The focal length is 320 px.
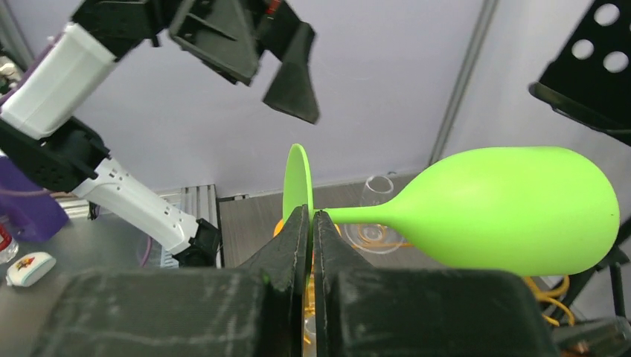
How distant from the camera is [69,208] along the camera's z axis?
2.617 feet

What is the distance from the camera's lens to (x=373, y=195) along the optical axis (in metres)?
0.681

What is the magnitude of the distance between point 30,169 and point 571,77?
74.7 centimetres

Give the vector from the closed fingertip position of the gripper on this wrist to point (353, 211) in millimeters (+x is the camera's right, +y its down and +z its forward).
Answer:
(23, 0, 22)

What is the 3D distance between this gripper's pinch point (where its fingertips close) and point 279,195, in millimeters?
766

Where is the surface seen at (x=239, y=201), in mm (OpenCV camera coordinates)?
(-213, 59, 886)

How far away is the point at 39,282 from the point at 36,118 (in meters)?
0.442

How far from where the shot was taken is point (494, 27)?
81.4cm

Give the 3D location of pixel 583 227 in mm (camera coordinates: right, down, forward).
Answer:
(131, 24, 157)

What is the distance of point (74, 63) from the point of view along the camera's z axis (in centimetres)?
36.2

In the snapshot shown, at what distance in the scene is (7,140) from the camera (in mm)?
399

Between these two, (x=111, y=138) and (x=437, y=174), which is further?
(x=111, y=138)

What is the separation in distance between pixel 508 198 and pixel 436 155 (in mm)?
975

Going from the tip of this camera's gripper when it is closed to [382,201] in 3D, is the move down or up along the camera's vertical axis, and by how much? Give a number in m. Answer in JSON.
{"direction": "down", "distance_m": 0.029}

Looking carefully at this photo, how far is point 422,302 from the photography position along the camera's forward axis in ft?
0.105

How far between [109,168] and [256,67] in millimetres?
382

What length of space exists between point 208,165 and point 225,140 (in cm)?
8.9

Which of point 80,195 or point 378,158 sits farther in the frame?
point 378,158

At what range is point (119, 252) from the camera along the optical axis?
0.724m

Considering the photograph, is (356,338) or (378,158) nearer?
(356,338)

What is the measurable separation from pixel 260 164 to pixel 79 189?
1.629 ft

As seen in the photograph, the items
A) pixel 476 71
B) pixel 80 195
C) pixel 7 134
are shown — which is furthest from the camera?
pixel 476 71

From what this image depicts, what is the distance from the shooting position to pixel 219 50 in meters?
0.250

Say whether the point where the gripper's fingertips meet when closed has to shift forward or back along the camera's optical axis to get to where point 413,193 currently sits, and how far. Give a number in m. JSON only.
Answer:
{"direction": "forward", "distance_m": 0.026}

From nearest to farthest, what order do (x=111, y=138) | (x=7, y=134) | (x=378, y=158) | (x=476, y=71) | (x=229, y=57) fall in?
(x=229, y=57)
(x=7, y=134)
(x=111, y=138)
(x=476, y=71)
(x=378, y=158)

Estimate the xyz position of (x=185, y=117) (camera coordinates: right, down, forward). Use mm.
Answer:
(-319, -151, 777)

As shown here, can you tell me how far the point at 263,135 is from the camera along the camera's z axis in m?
0.868
